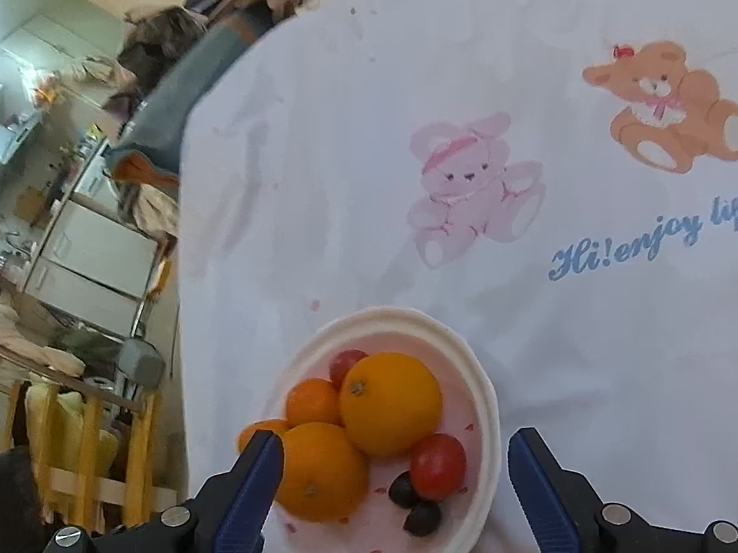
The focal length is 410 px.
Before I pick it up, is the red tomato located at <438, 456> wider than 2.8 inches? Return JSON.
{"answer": false}
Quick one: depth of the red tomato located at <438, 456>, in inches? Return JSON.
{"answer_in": 8.1}
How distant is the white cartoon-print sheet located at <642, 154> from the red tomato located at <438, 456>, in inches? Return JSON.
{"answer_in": 8.7}
